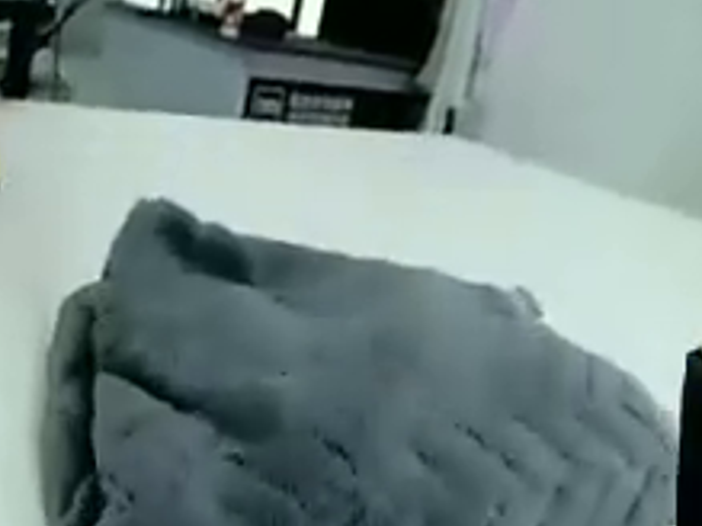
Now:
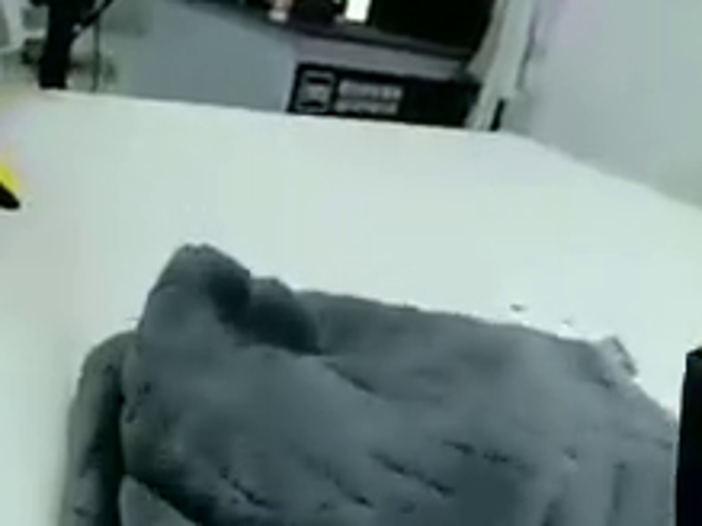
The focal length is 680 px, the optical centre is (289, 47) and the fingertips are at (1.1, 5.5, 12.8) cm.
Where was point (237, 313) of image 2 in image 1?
[185, 248]
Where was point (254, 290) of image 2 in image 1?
[200, 232]
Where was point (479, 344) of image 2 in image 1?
[389, 277]
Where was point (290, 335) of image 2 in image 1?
[228, 268]
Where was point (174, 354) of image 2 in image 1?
[135, 279]
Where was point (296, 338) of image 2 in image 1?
[234, 271]
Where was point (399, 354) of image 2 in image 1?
[320, 284]
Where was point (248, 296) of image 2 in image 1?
[195, 236]
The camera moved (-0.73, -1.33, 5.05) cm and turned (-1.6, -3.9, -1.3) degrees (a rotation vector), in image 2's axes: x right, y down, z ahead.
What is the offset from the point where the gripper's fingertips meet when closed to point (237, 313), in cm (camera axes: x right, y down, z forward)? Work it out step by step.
Match in image 1: (185, 248)
Lens distortion: significant, but it mostly cancels in the depth
Corrected for the turn = (185, 248) rotated by (1.6, 3.9, 1.3) degrees = (228, 224)
Disparity in y = 224 - 313 = -89 px
Pixels from centre = 224 - 47 = 177 px
Depth = (focal length * move down - pixels from centre * move ahead) / disparity = (680 * (-1.33) - 177 * 5.05) / (-89) = (-904.4 - 893.85) / (-89) = -1798.25 / (-89) = 20.2 cm
Right of the camera ~ -1.6 cm
Down from the camera ~ 8.3 cm
Offset = (right, down, depth) - fingertips = (-1.6, 8.3, 20.2) - (1.1, 5.5, 12.8) = (-2.7, 2.8, 7.4) cm
Between the fingers? no
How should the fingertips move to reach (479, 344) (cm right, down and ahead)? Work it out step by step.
Match in image 1: (389, 277)
Lens distortion: too large to triangulate
Depth ~ 19.5 cm
Right of the camera ~ 6.0 cm
Down from the camera ~ 9.4 cm
Offset = (right, down, depth) - fingertips = (6.0, 9.4, 19.5) - (1.1, 5.5, 12.8) = (4.9, 3.9, 6.7) cm
Between the fingers? no
